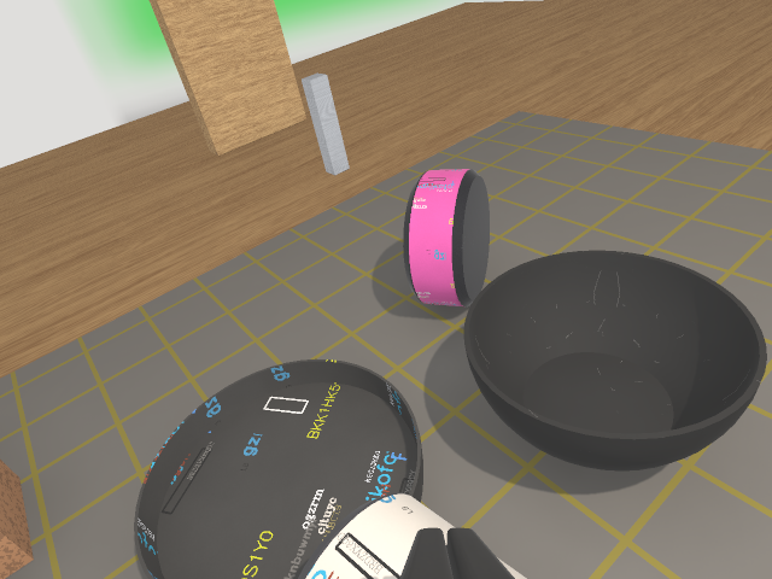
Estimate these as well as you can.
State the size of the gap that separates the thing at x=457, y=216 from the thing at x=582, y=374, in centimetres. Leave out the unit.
3
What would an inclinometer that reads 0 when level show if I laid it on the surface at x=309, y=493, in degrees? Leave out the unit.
0
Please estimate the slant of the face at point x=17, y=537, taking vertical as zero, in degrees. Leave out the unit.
0
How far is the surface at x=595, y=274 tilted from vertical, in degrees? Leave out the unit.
11
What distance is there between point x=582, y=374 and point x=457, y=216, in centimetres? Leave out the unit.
11
